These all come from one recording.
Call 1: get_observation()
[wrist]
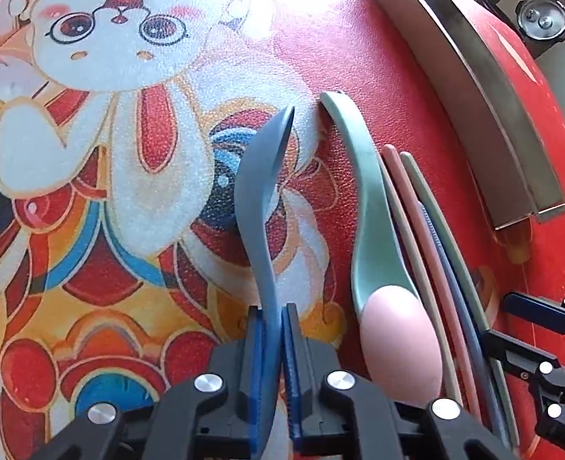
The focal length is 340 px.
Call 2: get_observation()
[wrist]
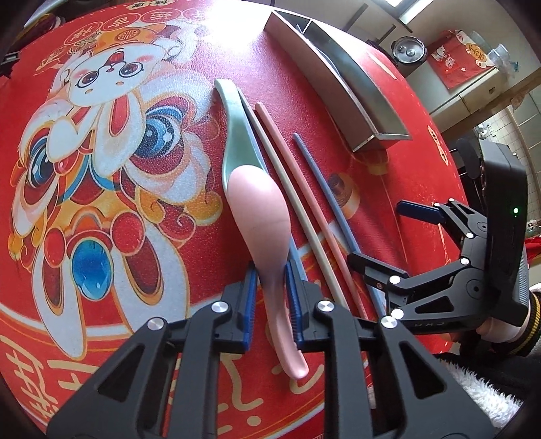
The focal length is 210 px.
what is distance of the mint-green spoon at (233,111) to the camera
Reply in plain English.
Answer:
Around 14.3cm.
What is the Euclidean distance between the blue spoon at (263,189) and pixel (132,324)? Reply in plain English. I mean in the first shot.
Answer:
Just about 7.2cm.
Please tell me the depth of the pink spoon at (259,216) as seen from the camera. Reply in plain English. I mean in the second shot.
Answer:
Around 10.6cm.
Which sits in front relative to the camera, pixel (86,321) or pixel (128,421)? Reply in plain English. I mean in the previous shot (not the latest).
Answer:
Pixel (128,421) is closer to the camera.
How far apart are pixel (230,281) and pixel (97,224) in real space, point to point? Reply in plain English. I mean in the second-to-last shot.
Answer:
Around 5.8cm.
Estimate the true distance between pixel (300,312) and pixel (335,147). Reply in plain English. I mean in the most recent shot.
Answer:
It's about 17.7cm.
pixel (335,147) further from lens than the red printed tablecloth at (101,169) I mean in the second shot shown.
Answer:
yep
